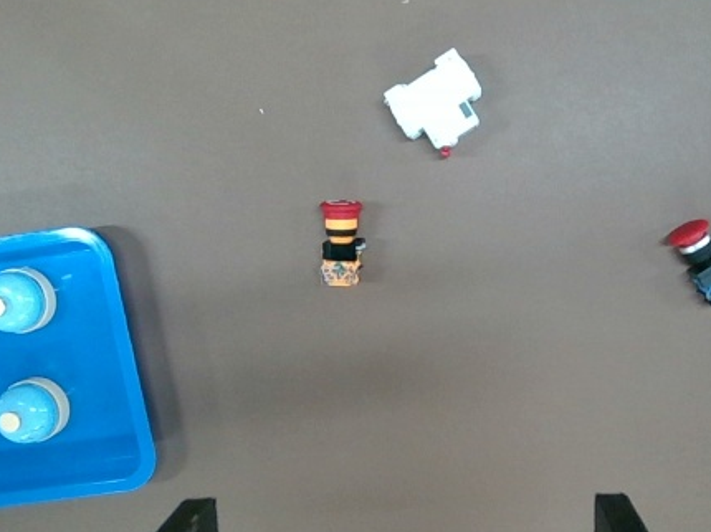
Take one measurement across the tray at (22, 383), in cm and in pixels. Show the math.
Physical size ≈ 26.4 cm
Edges: (5, 239), (37, 501)
Apparent size = √((37 − 5)² + (501 − 239)²) = 264 px
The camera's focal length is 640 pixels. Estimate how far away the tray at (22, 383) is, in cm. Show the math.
Depth = focal length × physical size / apparent size = 640 × 26.4 / 264 = 64.0 cm
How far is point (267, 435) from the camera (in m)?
0.641
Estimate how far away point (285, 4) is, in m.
0.582
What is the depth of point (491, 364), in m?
0.619
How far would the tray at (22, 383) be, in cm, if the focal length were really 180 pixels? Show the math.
Depth = focal length × physical size / apparent size = 180 × 26.4 / 264 = 18.0 cm
